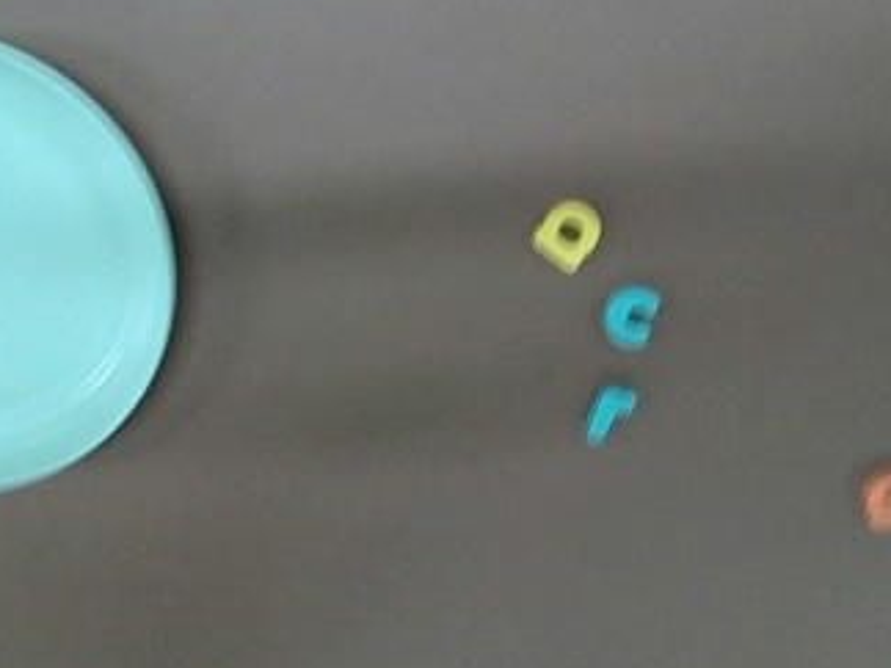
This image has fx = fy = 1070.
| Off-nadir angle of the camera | 19° |
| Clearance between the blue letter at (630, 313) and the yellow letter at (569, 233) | 21 millimeters |
